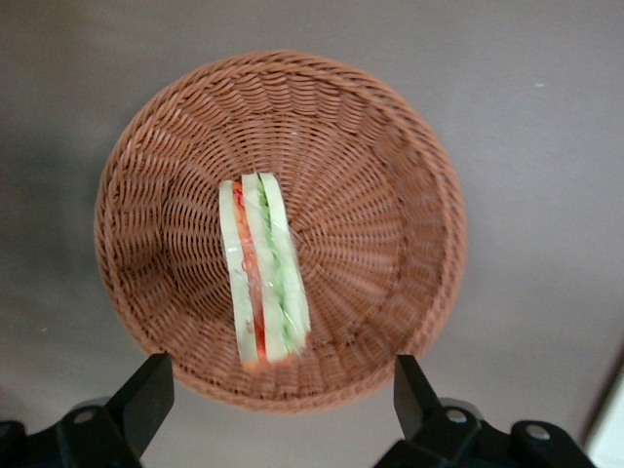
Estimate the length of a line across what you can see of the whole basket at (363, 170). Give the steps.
Actual size ~ 28.7 cm
Edges: (140, 345), (419, 116)
Size in the image = sqrt((419 - 140)**2 + (345 - 116)**2) = 361 px
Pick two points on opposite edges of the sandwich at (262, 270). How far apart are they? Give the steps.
Actual size ~ 4.8 cm
Edges: (229, 275), (298, 265)
Size in the image = sqrt((298 - 229)**2 + (275 - 265)**2) = 70 px
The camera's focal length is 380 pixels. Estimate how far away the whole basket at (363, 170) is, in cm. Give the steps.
Depth = focal length * actual size / size in the image = 380 * 28.7 / 361 = 30.2 cm
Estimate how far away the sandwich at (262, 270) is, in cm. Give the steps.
Depth = focal length * actual size / size in the image = 380 * 4.8 / 70 = 26.1 cm
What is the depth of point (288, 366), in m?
0.35
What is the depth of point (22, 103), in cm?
32.8
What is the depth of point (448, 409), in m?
0.11
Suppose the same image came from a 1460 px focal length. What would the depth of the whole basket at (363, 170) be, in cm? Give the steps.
Depth = focal length * actual size / size in the image = 1460 * 28.7 / 361 = 116.1 cm
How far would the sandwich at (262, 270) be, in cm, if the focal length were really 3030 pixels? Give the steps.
Depth = focal length * actual size / size in the image = 3030 * 4.8 / 70 = 207.8 cm
